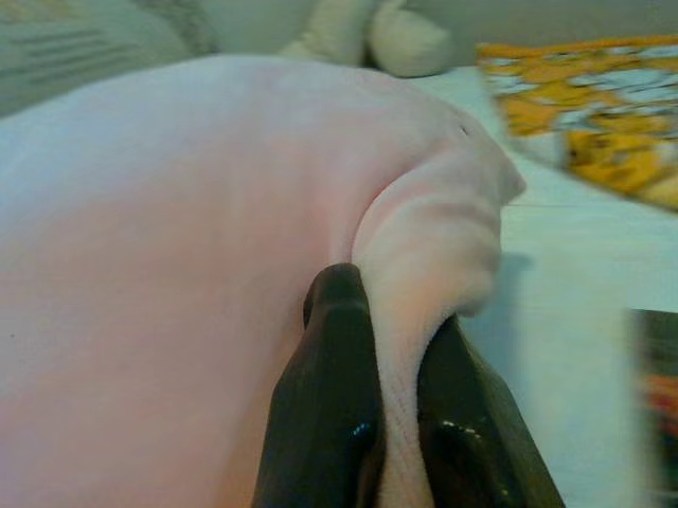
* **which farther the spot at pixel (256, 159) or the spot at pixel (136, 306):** the spot at pixel (256, 159)
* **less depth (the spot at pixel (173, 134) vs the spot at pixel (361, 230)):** the spot at pixel (361, 230)
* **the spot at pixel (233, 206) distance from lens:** 11.8 cm
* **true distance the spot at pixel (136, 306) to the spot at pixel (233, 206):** 3.7 cm
